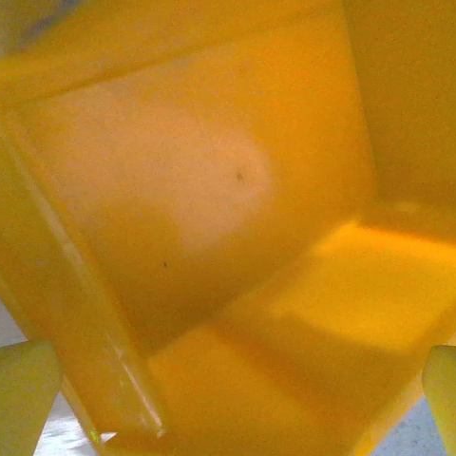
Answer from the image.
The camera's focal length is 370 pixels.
The yellow container seen at (243, 246) is at a depth of 15 cm.
